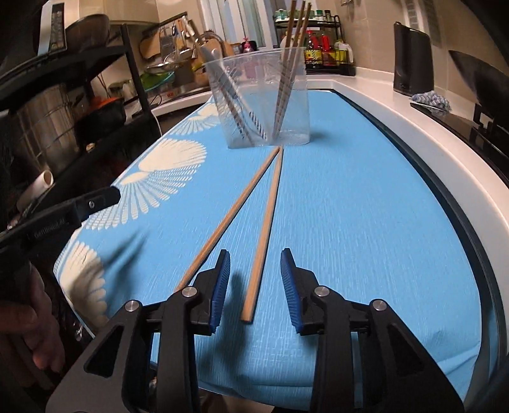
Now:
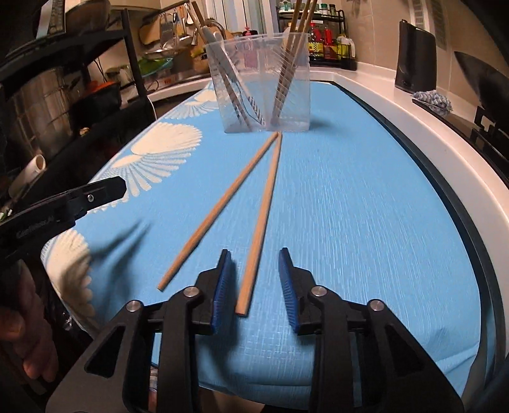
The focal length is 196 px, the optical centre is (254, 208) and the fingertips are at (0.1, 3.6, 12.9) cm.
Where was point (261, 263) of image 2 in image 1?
[265, 273]
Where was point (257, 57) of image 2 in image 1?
[255, 72]
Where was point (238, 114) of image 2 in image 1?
[240, 129]
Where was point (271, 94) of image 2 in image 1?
[271, 109]
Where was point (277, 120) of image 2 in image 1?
[278, 134]
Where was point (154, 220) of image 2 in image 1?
[164, 236]
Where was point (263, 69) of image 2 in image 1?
[262, 81]
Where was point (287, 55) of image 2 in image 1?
[284, 70]
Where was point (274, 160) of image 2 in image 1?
[275, 175]
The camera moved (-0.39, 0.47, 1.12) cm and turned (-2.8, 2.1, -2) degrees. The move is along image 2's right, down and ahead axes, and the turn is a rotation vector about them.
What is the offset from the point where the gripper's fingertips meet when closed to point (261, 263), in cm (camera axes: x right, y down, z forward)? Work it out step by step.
Match in image 1: (265, 273)
Lens distortion: small
Without the rotation = (265, 273) rotated by (2.8, -2.1, 2) degrees = (256, 263)
Disparity in x = 256 - 261 = -5 px, too small to triangulate
Estimated depth ≈ 12.8 cm
Right of the camera = (x - centre x) × depth / focal length = (261 - 254) × 12.8 / 196 = 0.5 cm
Down from the camera = (y - centre y) × depth / focal length = (263 - 208) × 12.8 / 196 = 3.6 cm
From the fingertips = (right, down, depth) - fingertips = (0.5, 3.6, 12.8) - (0.1, 3.6, 12.9) = (0.4, 0.0, -0.1) cm
Between the fingers? yes
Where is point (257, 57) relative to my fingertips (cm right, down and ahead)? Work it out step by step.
Match in image 1: (255, 72)
Lens distortion: too large to triangulate
Estimated depth ≈ 20.8 cm
Right of the camera ≈ 0.5 cm
Down from the camera ≈ -20.6 cm
From the fingertips = (right, down, depth) - fingertips = (0.5, -20.6, 20.8) - (0.1, 3.6, 12.9) = (0.4, -24.2, 7.9) cm
Between the fingers? no
